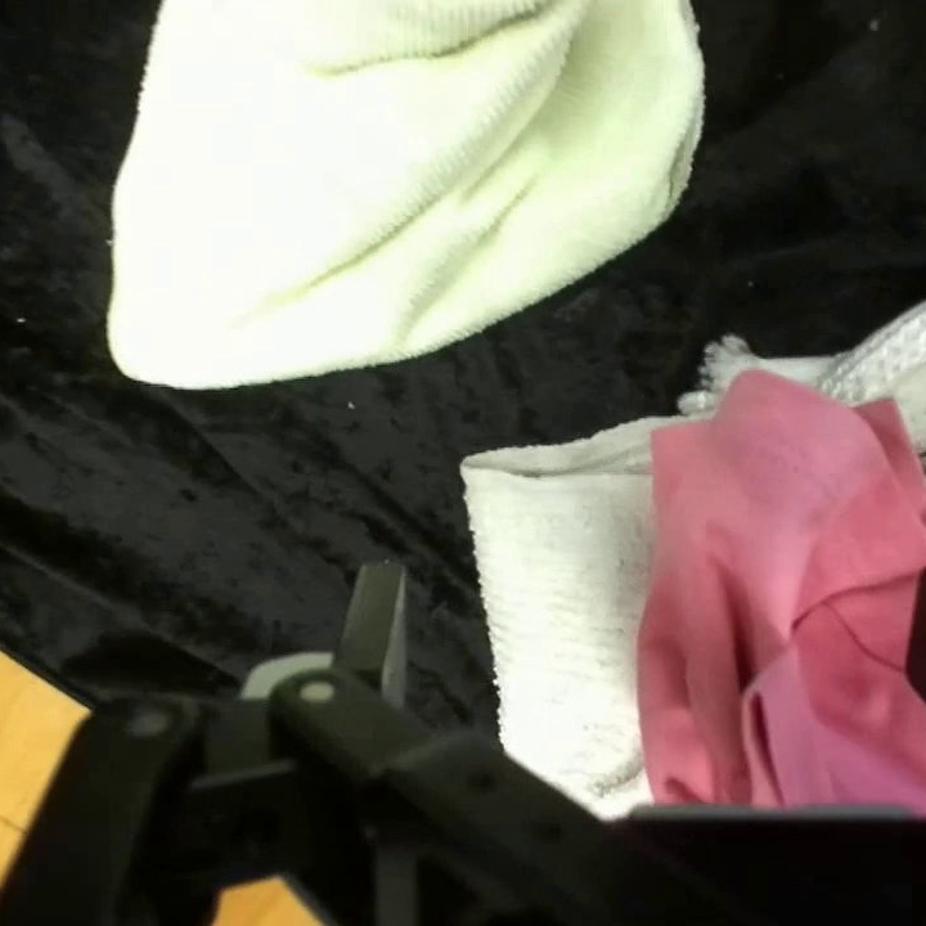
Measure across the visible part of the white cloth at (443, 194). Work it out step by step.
Physical span ≈ 15.6 cm
Endpoints: (115, 194), (679, 194)
Span in pixels = 679 - 115 = 564 px
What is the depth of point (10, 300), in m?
0.297
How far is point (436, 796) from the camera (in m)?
0.088
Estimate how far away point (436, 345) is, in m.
0.269
